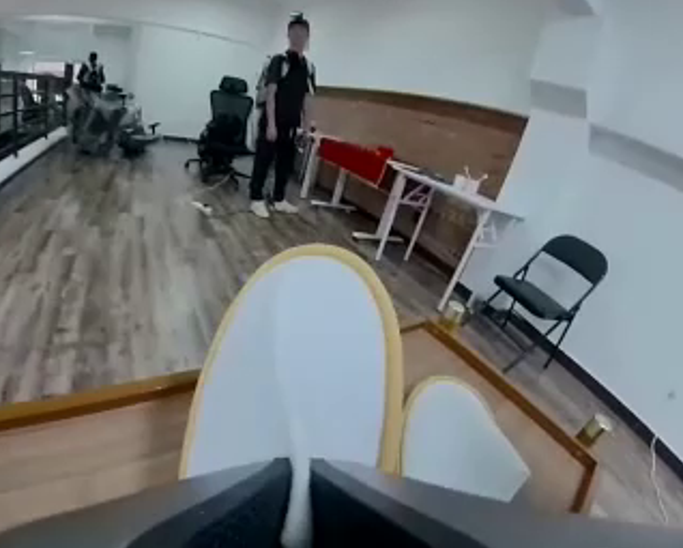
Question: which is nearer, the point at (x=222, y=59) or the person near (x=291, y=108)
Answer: The person near (x=291, y=108)

